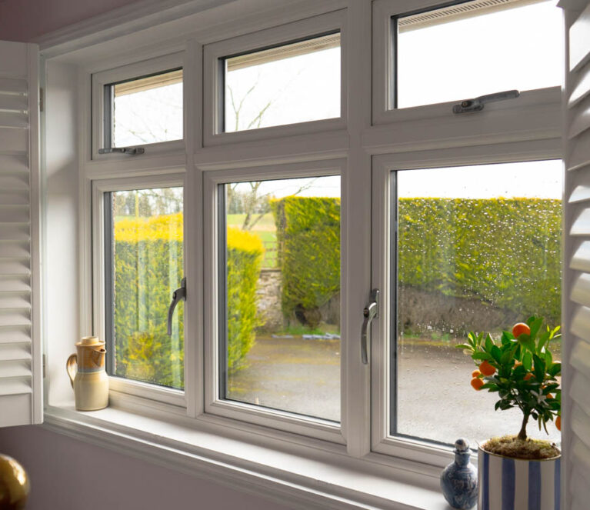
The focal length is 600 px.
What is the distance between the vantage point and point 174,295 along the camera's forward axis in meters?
2.00

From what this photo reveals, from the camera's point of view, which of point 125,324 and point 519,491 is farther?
point 125,324

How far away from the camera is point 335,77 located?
1676 millimetres

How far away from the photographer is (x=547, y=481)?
3.66 feet

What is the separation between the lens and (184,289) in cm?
200

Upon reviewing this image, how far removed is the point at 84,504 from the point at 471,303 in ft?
5.12

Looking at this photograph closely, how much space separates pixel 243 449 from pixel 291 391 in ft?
0.71

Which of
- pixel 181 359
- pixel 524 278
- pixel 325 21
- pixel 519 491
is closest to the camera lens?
pixel 519 491

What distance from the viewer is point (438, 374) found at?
1495 mm

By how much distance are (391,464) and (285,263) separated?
2.10 ft

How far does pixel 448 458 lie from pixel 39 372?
1.39 m

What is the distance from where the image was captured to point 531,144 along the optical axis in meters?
1.31

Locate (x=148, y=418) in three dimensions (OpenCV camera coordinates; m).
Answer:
(-0.51, 0.57, 2.08)

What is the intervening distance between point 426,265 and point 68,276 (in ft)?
4.74

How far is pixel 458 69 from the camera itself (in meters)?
1.44

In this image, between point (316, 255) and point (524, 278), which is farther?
point (316, 255)

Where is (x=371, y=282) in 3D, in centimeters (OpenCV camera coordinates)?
(20, 7, 158)

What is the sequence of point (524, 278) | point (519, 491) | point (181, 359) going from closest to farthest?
point (519, 491) → point (524, 278) → point (181, 359)

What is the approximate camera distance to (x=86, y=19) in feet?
6.70

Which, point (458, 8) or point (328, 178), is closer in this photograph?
point (458, 8)

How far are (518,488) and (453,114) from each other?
82 cm

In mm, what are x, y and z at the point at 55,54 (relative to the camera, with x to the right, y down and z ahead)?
(-884, -742, 2217)

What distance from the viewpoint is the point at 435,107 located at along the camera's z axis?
1443 millimetres
